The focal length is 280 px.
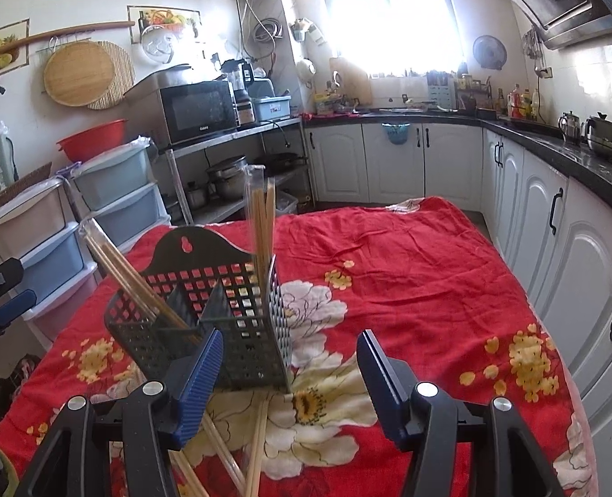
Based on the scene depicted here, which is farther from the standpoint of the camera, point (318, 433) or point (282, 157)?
point (282, 157)

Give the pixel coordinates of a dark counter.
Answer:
(561, 146)

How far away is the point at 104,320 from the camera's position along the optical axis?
0.692 feet

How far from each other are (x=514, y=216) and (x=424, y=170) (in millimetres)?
862

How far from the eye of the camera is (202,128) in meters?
1.061

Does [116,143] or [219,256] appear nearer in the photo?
[219,256]

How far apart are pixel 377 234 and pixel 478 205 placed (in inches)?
61.20

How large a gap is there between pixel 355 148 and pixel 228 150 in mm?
862

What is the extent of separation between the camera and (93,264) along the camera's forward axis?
742mm

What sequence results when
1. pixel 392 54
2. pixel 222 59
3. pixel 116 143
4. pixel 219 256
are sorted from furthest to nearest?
pixel 392 54
pixel 222 59
pixel 116 143
pixel 219 256

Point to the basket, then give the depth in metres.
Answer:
(251, 349), 0.221 metres

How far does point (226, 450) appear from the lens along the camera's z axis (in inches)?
7.42

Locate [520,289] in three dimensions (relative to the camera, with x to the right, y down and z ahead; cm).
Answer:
(30.3, 5.1, 29.6)

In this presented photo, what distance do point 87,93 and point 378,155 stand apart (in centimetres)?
172.7

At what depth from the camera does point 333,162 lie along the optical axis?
1912mm

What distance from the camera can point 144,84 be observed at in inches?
34.32

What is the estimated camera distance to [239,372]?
23.7cm

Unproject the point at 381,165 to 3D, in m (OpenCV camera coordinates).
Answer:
(0.517, -0.569, 1.774)

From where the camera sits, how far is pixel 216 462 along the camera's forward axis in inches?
7.02
